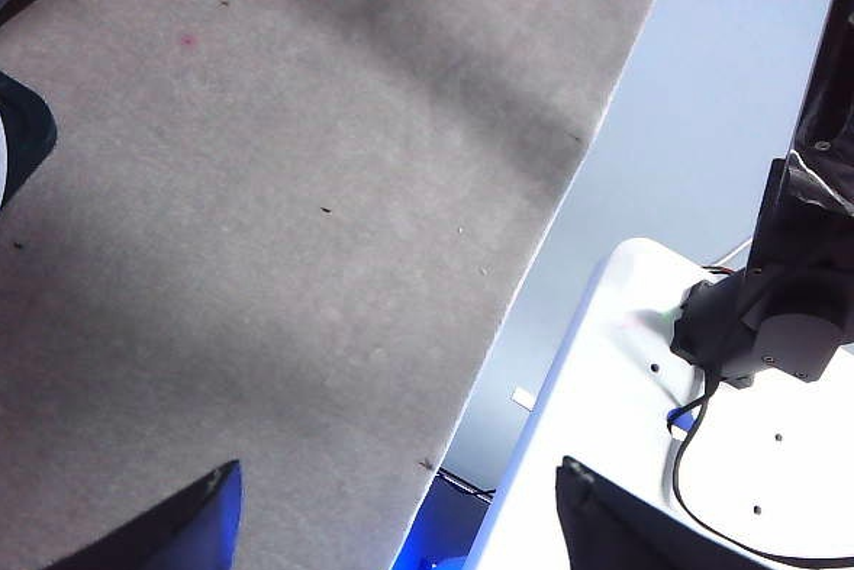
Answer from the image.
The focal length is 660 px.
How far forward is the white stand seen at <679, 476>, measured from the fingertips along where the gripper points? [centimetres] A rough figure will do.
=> Roughly 23 centimetres.
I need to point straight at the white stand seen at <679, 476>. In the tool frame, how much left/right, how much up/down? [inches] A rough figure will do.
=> 7 inches to the right; 6 inches down.
